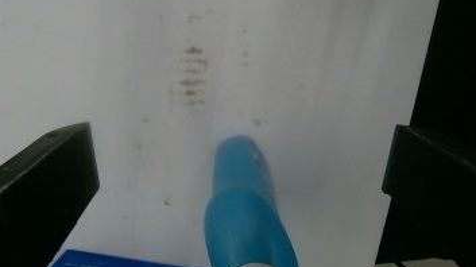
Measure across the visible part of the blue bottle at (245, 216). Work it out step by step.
Actual size ~ 4.9 cm
Opposite edges: (205, 228), (276, 207)
Size in pixels = sqrt((276 - 205)**2 + (228 - 207)**2) = 74 px
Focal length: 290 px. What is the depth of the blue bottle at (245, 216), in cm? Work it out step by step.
Distance from the camera = focal length * actual size / size in pixels = 290 * 4.9 / 74 = 19.2 cm
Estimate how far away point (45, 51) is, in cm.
32.5
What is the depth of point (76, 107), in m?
0.34
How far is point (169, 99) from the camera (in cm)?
32.6
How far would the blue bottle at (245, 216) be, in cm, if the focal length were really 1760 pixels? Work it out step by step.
Distance from the camera = focal length * actual size / size in pixels = 1760 * 4.9 / 74 = 116.5 cm
